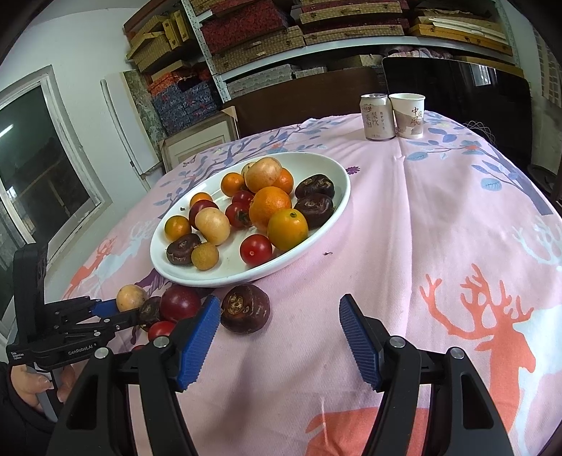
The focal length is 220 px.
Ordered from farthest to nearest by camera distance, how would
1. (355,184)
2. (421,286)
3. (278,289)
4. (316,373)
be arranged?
(355,184) > (278,289) > (421,286) > (316,373)

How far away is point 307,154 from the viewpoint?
1.036 feet

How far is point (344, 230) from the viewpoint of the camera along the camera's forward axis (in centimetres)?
21.8

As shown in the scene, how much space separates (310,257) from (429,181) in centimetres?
18.4

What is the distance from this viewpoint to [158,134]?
4.658 feet

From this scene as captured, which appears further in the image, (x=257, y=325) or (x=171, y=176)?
(x=171, y=176)

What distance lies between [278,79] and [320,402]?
1.360 m

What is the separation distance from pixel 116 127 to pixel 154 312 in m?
1.551

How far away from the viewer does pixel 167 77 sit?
3.899 feet

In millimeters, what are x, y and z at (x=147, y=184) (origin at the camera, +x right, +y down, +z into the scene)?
(-965, -331, 1379)

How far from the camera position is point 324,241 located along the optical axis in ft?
0.702

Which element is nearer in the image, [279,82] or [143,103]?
[279,82]

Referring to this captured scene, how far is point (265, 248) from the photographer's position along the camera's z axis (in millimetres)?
189

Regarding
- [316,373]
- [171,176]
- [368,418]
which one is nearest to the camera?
[368,418]

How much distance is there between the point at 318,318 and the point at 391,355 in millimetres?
91

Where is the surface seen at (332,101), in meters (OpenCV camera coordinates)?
(0.268, -0.674, 1.017)

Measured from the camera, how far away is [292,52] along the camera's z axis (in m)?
0.912

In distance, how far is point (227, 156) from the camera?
22.93 inches

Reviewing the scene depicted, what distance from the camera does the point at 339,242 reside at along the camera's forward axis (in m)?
0.208

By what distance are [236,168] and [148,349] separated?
0.336m

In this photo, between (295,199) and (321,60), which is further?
(321,60)

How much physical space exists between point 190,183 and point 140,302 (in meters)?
0.358

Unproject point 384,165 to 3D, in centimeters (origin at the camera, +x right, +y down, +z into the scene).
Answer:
(15.3, -9.4, 29.6)
